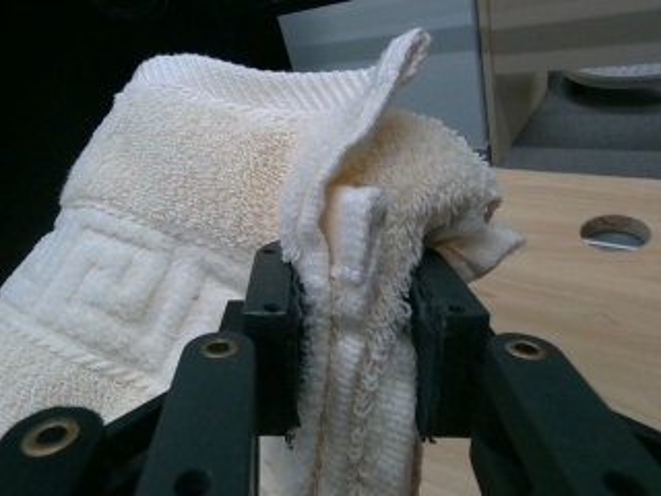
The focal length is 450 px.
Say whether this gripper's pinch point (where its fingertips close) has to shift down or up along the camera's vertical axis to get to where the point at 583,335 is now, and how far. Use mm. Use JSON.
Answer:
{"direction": "down", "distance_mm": 55}

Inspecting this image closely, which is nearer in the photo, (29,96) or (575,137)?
(29,96)

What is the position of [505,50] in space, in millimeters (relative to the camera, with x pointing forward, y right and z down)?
(1319, 502, -570)

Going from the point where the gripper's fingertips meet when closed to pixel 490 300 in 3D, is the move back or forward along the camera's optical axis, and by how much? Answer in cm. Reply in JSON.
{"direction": "forward", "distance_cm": 25.7}

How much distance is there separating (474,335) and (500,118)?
62.35 inches

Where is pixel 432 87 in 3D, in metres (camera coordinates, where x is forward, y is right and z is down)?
(1.472, 0.330, -0.519)

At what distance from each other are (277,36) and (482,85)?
2.245 feet

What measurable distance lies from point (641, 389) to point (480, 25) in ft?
4.16

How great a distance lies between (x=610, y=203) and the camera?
0.42 meters

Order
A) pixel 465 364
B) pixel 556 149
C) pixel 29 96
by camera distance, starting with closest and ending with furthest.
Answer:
pixel 465 364 < pixel 29 96 < pixel 556 149

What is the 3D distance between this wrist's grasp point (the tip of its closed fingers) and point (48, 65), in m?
1.27

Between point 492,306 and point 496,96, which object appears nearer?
point 492,306

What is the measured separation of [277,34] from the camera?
1495 millimetres

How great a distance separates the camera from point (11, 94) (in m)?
1.00

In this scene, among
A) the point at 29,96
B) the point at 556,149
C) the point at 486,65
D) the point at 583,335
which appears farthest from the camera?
the point at 556,149

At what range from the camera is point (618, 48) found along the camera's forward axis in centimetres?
118.6

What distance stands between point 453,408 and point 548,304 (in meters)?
0.31

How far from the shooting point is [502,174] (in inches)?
19.74

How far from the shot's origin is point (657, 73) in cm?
153.2

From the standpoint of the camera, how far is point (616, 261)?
366 millimetres

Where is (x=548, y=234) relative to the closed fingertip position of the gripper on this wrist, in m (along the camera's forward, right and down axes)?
(0.298, 0.191, -0.018)

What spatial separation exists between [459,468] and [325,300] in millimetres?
246

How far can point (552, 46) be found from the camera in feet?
4.13

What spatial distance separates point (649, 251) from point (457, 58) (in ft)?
3.86

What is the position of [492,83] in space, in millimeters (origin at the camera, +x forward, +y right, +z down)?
(1395, 493, -502)

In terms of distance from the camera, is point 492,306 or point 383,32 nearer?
point 492,306

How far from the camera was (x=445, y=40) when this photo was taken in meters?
1.36
